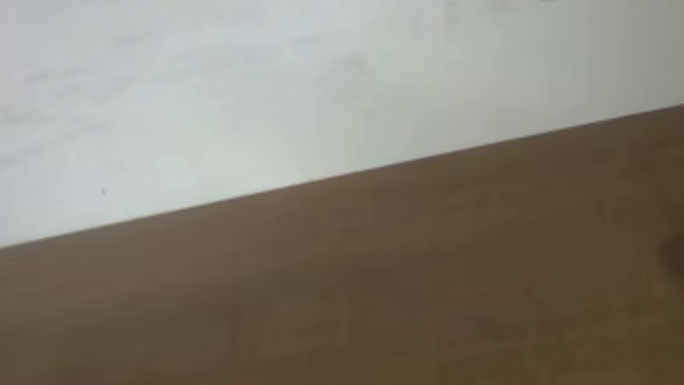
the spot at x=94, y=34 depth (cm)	62.7
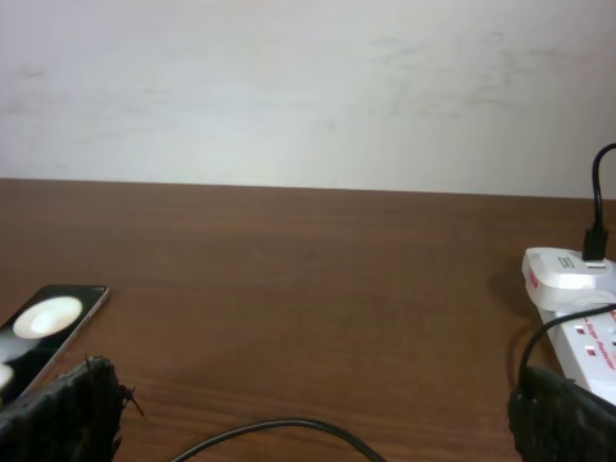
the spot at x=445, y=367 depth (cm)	32.1
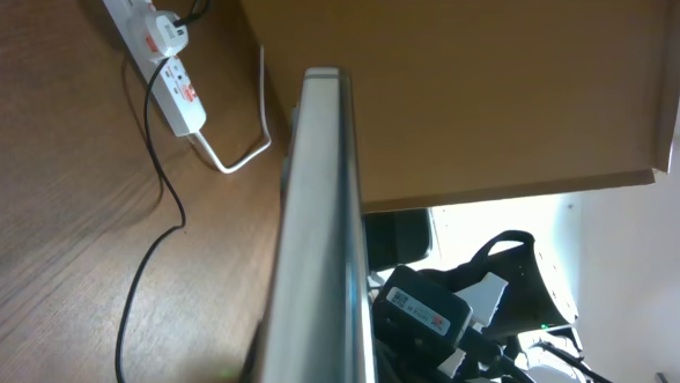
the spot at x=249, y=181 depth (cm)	68.9
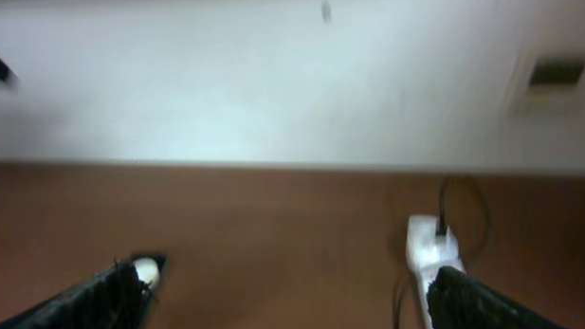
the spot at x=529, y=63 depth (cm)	55.6
